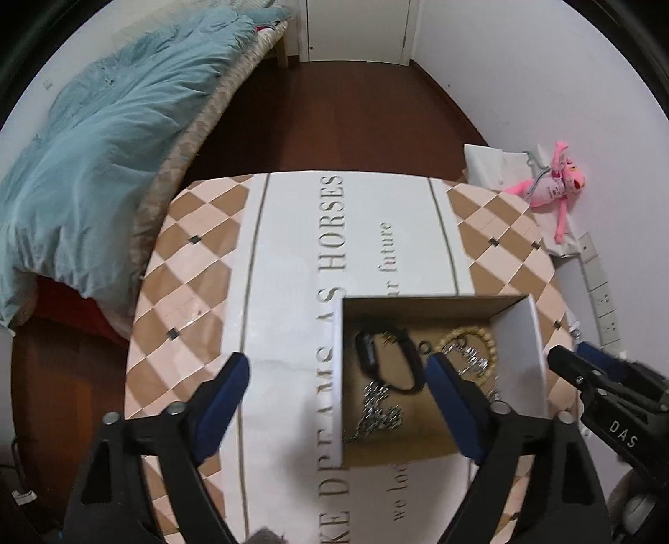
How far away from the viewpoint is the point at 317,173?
33.0cm

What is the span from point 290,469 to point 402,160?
1.130 metres

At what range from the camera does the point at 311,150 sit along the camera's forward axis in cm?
100.8

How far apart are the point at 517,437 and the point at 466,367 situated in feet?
0.654

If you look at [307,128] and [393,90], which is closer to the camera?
[307,128]

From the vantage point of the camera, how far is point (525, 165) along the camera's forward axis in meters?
0.688

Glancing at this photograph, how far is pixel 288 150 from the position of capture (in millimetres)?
1008

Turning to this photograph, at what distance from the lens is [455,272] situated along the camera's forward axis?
27.5 cm

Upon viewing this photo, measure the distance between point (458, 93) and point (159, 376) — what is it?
1771 mm

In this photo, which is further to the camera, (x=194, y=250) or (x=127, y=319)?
(x=127, y=319)

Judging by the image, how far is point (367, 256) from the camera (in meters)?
0.280

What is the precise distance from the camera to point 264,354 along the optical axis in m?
0.235

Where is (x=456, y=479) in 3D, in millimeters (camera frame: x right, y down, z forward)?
(122, 197, 183)

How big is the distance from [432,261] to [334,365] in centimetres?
17.8

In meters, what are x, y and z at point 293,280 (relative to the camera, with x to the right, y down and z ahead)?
(-0.045, -0.004, 0.266)

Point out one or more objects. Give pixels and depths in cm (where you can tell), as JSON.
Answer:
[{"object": "open cardboard box", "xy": [521, 356], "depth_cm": 19.1}, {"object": "wooden bead bracelet", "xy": [485, 339]}, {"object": "table", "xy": [197, 268], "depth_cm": 26.9}, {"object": "white printed runner", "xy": [293, 251], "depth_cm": 28.0}, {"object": "black wristband", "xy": [389, 356], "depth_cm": 23.4}, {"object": "teal duvet", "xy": [92, 151]}]

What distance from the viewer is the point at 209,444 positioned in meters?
0.064

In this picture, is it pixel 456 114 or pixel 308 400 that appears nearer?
pixel 308 400
